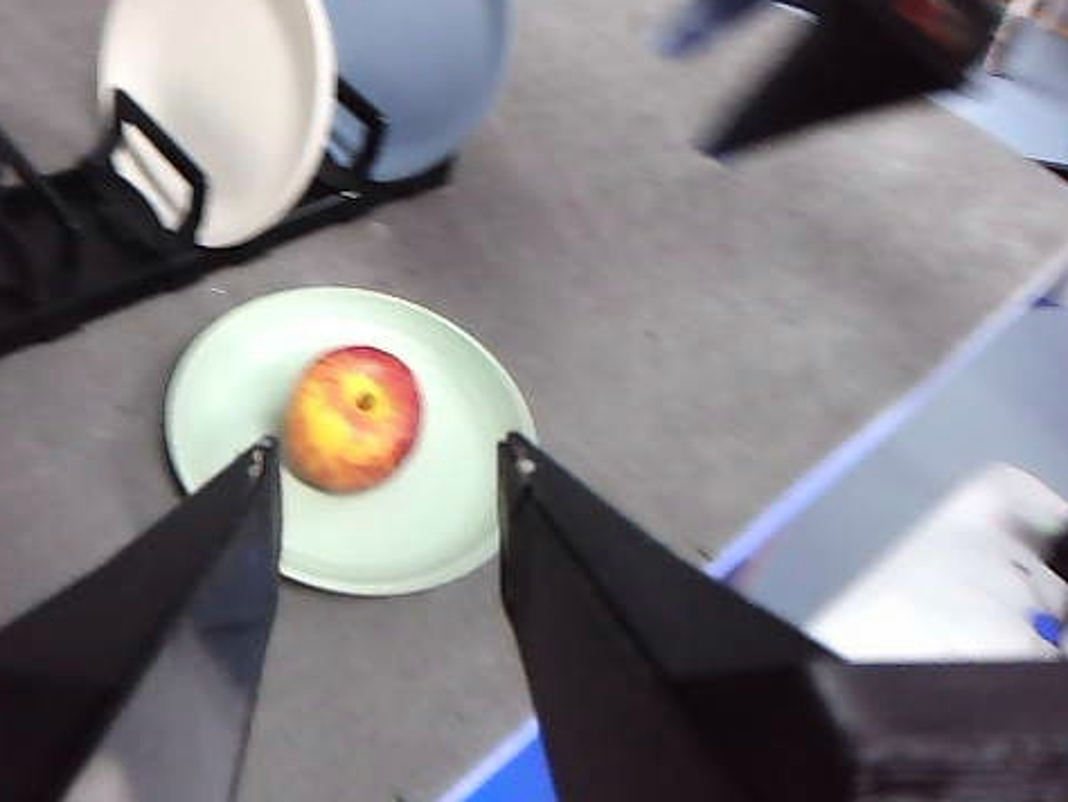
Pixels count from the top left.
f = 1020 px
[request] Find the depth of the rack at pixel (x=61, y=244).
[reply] 56.3 cm
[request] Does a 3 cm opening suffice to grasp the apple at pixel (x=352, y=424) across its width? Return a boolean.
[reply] False
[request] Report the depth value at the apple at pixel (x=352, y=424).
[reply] 50.3 cm
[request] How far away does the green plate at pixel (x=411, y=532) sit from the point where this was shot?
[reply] 53.3 cm
